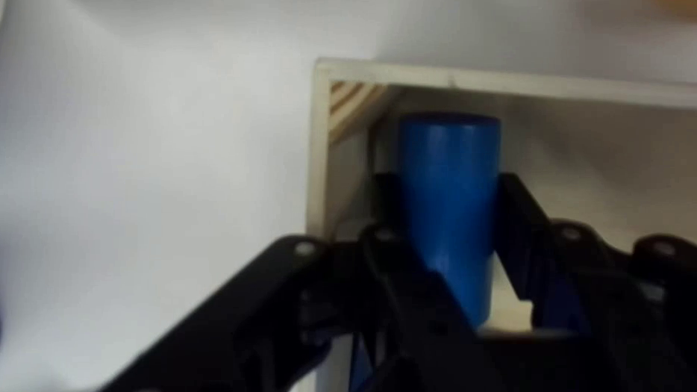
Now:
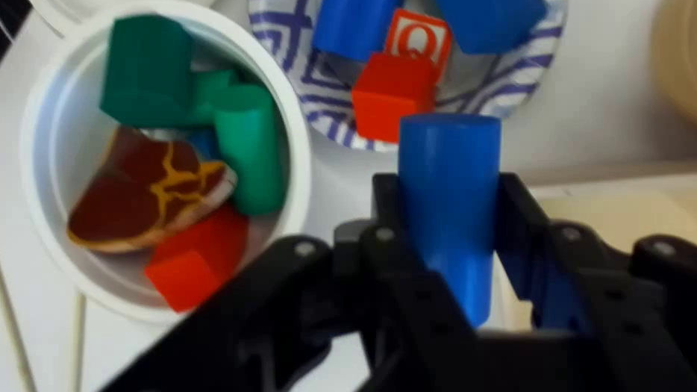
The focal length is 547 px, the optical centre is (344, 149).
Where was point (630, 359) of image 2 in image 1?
on the gripper
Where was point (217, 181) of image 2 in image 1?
out of view
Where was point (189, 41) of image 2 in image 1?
out of view
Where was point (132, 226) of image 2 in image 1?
out of view
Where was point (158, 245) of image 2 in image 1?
out of view
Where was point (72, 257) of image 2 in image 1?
out of view
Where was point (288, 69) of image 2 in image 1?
out of view
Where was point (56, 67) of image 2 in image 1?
out of view
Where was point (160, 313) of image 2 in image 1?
out of view
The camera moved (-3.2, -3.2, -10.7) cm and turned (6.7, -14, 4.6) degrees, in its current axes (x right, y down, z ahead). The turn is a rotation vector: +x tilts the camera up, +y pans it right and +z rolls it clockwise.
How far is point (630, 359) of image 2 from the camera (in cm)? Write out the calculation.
Same point in image 1: it moves with the camera, so can't triangulate
Depth by eye ~ 8.0 cm
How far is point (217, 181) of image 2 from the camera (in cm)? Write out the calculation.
Same point in image 1: out of view, so can't triangulate
Depth by eye ~ 26.9 cm
